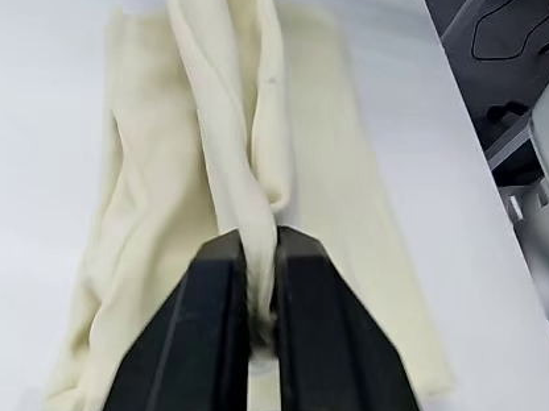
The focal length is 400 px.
Prompt: Distance between the surface at 104,246 and the surface at 463,148 please
A. 248 millimeters
B. 131 millimeters
Response: A

Prompt: What's the depth of the surface at 107,253 in this frame?
A. 97 millimeters
B. 167 millimeters
Response: B

Prompt: please estimate depth for the surface at 236,100
A. 122 millimeters
B. 26 millimeters
C. 12 millimeters
D. 56 millimeters
Response: A

Prompt: Camera distance of the surface at 350,150?
A. 118 millimeters
B. 252 millimeters
C. 538 millimeters
D. 55 millimeters
Response: B

